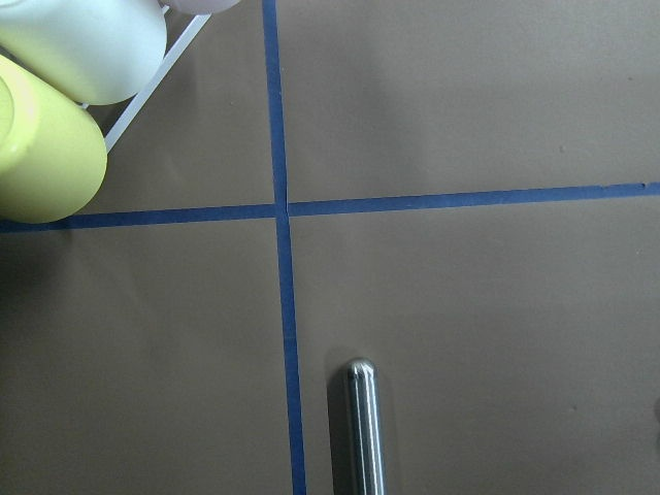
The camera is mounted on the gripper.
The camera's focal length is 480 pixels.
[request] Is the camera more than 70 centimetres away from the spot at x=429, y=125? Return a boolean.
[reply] False
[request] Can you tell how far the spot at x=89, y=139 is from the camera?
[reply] 25.0 centimetres.
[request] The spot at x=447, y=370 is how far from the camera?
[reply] 35.0 centimetres.
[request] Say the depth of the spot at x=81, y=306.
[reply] 34.5 centimetres.
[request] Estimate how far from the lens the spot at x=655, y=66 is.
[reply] 34.6 centimetres.
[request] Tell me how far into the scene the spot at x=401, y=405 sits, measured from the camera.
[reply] 35.0 centimetres.
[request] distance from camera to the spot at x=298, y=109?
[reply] 34.3 centimetres.
